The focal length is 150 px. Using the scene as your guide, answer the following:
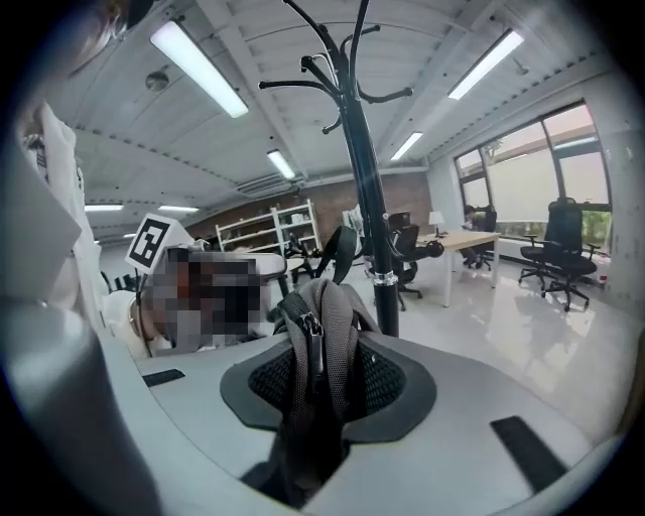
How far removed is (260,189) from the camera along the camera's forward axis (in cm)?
366.6

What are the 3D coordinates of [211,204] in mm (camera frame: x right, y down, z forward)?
(-3450, -1544, 3654)

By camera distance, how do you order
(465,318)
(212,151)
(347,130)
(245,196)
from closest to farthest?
(347,130), (465,318), (212,151), (245,196)

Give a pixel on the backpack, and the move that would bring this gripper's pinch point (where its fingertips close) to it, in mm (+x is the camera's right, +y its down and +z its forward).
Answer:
[312, 343], offset (-3, 0, -22)

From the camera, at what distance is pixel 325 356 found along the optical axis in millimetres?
84

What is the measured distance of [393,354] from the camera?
66mm

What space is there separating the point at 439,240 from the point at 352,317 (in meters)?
2.016

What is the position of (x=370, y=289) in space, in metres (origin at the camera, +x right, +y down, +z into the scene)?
(0.668, 0.535, 2.389)

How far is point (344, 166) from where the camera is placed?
3.750m

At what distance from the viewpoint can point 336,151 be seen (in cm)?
293.3

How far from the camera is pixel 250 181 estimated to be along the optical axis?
3361 mm

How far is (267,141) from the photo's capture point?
6.930 feet

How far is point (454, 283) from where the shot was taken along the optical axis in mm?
1877

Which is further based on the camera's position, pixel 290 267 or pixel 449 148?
pixel 449 148

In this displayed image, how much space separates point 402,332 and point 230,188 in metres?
4.629

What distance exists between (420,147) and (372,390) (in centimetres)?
457.6

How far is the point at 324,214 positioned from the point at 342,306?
4.310 m

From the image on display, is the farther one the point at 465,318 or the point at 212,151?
the point at 212,151

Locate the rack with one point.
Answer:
(367,171)
